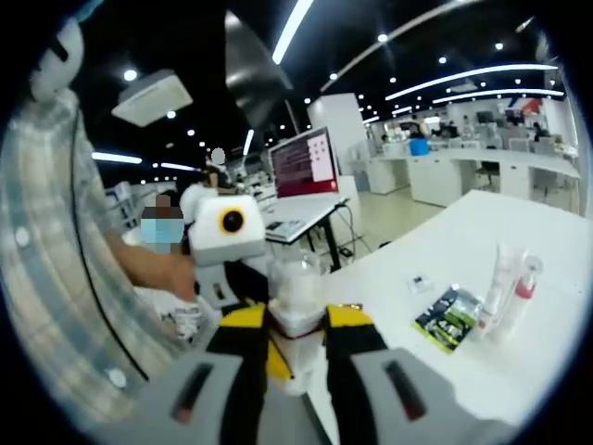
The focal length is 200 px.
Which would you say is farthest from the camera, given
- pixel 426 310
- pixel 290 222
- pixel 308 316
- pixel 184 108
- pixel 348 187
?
pixel 184 108

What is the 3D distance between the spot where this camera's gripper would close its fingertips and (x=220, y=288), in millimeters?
80

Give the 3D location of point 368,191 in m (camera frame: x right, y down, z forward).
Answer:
(1.587, -0.670, 4.094)

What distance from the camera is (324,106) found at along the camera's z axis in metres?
4.14

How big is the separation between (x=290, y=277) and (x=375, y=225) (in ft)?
8.57

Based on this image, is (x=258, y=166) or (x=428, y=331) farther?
(x=258, y=166)

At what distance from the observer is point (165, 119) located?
2773mm

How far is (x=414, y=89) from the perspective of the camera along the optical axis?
3855 mm

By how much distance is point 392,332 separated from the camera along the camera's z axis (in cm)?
30.1

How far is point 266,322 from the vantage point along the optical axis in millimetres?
95

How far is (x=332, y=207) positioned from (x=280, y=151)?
1.163ft

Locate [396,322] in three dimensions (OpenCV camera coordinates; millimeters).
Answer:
(202, 206, 320)

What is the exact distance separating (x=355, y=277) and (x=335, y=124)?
4583 millimetres

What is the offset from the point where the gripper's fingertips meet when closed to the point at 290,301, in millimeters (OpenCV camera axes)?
(-15, -15, -36)

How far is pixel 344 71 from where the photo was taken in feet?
9.87

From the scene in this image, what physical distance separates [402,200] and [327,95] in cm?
319.4

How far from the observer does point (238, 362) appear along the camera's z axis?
0.174 ft

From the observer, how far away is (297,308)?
0.09 m

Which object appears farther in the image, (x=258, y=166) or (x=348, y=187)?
(x=258, y=166)

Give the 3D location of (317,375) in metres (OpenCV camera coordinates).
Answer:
(0.036, 0.275, 0.266)

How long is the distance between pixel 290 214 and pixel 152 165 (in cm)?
587.8

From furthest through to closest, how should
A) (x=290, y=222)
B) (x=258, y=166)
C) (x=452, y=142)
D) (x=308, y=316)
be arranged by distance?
(x=258, y=166) > (x=452, y=142) > (x=290, y=222) > (x=308, y=316)

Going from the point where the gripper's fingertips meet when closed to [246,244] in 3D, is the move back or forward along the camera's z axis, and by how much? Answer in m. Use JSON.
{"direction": "forward", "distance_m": 0.058}

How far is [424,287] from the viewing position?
0.37 metres

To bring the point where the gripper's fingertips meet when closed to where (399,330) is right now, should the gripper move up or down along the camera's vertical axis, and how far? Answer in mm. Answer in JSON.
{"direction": "down", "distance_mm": 158}

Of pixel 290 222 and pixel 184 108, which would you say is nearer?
pixel 290 222

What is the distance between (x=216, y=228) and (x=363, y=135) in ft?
16.69
